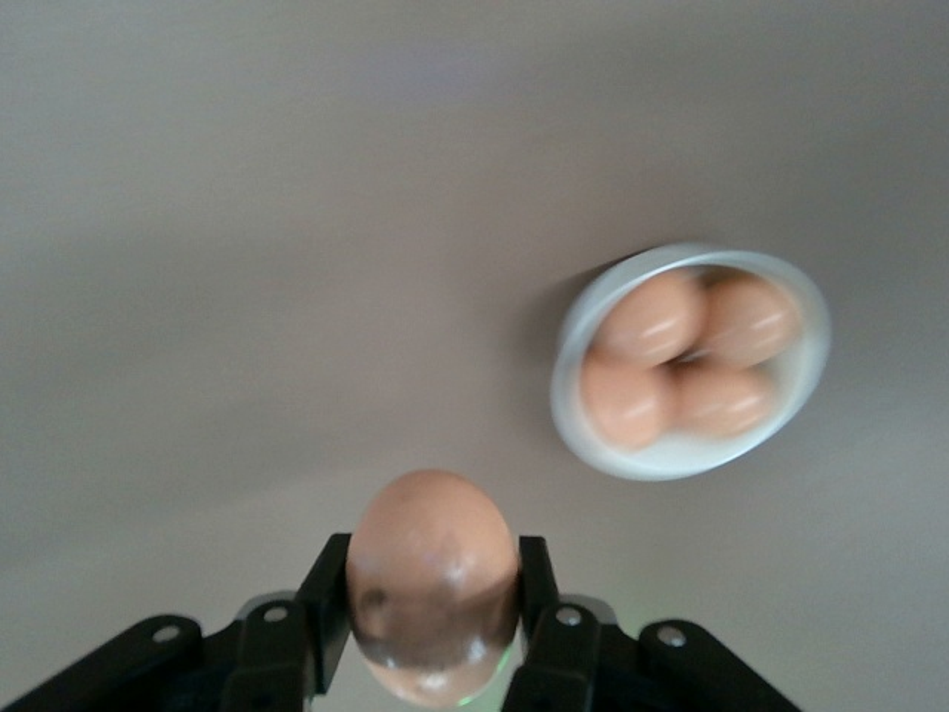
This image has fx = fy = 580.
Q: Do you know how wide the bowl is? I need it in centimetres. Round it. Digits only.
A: 13
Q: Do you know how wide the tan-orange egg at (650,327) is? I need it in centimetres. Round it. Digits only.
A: 3
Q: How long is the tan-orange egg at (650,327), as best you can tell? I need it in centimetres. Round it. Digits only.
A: 5
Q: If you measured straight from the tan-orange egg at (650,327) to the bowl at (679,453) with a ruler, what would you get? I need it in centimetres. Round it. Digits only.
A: 8
